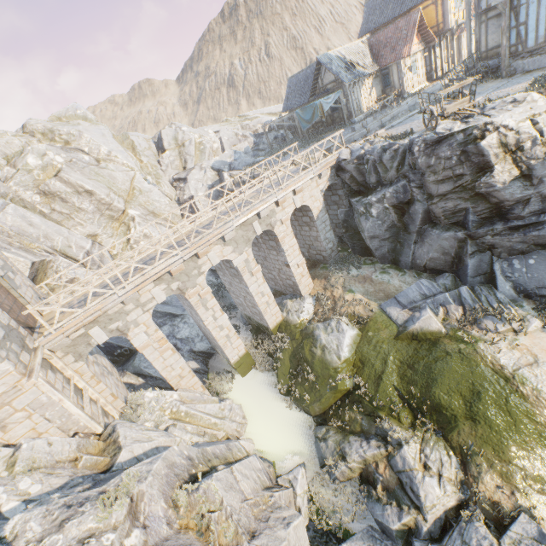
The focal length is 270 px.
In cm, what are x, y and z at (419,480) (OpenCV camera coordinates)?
(469, 666, 876)

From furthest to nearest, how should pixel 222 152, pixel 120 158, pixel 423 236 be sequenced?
pixel 222 152 → pixel 120 158 → pixel 423 236

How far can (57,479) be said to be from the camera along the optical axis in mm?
7105

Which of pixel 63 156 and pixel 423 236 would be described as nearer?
pixel 423 236

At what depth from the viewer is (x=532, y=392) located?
9438 millimetres

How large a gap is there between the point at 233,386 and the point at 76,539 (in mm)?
10887

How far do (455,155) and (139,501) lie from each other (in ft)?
52.7

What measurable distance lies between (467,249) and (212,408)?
1453 cm

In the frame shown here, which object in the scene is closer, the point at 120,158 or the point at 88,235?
the point at 88,235

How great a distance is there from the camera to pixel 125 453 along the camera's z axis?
8.40 m

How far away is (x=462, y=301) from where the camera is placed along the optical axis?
12.9m

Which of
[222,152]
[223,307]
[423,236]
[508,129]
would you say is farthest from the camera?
[222,152]

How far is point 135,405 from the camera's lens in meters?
12.1

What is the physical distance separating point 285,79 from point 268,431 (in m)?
88.8

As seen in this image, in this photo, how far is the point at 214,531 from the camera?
6.49 m

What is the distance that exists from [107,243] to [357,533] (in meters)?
25.0

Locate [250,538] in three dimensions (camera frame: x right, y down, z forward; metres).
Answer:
(-0.57, 6.68, 6.86)

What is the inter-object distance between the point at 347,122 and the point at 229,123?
27.5 m

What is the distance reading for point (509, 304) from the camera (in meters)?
12.1

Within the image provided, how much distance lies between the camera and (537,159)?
423 inches

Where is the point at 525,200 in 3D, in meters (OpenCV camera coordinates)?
(10.75, -3.10, 11.60)

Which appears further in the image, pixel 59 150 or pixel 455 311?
pixel 59 150

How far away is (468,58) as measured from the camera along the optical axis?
18.8m
